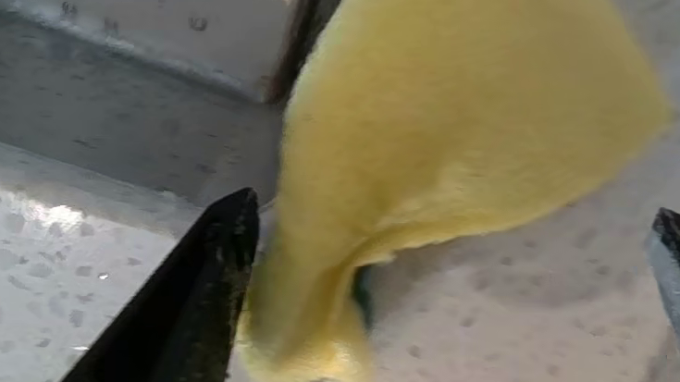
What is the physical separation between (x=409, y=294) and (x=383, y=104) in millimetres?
51

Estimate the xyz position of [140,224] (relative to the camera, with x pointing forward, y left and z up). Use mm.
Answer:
(136, 44, -7)

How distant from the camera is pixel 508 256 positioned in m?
0.152

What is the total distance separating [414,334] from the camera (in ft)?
0.497

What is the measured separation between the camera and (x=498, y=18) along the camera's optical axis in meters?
0.124

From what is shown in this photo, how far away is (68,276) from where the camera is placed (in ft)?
0.441

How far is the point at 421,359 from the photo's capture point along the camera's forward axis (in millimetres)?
153

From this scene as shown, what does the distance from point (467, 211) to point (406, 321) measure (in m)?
0.036

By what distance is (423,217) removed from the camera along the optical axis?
0.436ft

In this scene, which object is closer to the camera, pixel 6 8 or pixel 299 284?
pixel 299 284

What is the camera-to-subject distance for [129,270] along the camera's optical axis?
0.449 feet

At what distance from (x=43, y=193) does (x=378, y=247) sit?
0.238 ft

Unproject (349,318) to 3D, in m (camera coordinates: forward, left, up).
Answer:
(0.135, -0.002, -0.029)

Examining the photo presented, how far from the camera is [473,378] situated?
0.509 feet

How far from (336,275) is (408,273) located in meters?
0.028

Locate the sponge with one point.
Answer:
(448, 96)

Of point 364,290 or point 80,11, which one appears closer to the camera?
point 364,290
